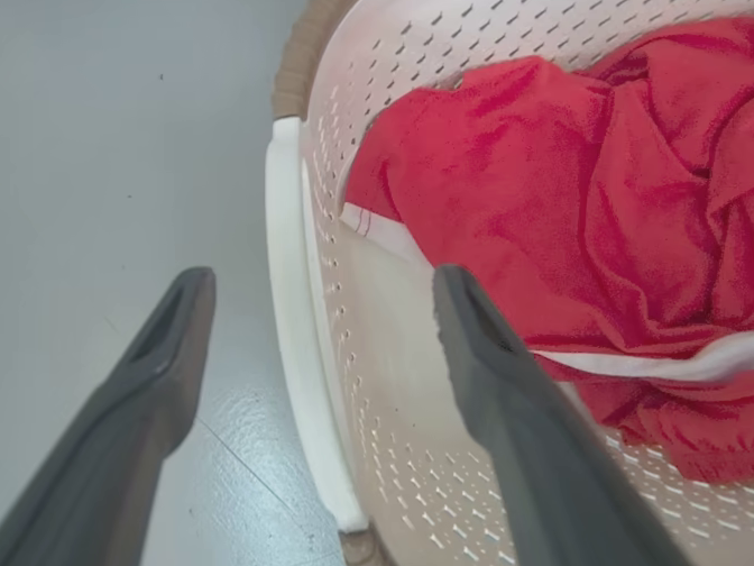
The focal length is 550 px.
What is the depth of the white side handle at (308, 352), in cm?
15.3
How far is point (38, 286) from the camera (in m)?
0.292
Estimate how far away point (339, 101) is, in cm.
21.9
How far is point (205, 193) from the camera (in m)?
0.301
